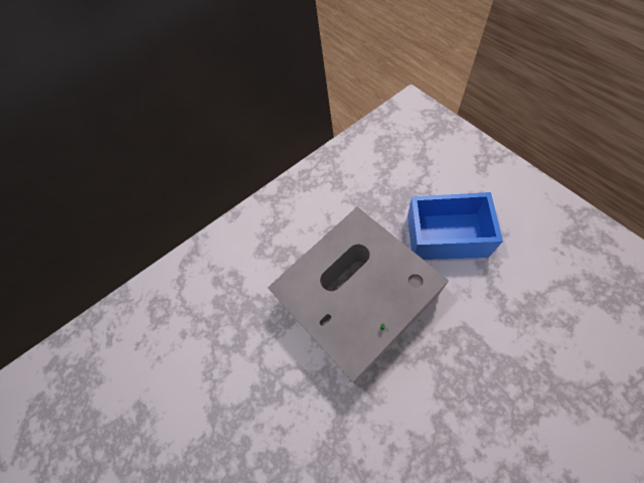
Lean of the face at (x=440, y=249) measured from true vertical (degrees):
1°
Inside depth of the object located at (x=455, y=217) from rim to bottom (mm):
42 mm
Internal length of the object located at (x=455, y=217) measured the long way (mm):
83 mm
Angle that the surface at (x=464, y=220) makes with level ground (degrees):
0°
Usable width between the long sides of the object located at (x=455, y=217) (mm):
55 mm
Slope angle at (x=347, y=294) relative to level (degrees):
0°
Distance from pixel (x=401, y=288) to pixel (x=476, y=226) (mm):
153 mm
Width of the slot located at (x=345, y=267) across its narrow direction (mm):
27 mm
